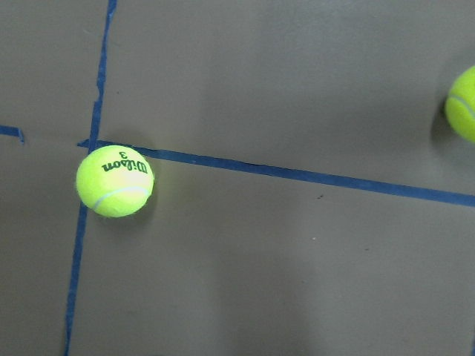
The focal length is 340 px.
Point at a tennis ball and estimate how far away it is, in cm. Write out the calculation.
Position in the image: (114, 177)
Opposite edges: (83, 160), (145, 201)
Size in the image = sqrt((145 - 83)^2 + (201 - 160)^2) = 74 px
True size ≈ 6.6 cm
Distance from the camera = focal length * true size / size in the image = 340 * 6.6 / 74 = 30.3 cm
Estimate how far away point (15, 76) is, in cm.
38.4
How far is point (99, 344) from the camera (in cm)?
37.3
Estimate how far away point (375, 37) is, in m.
0.32
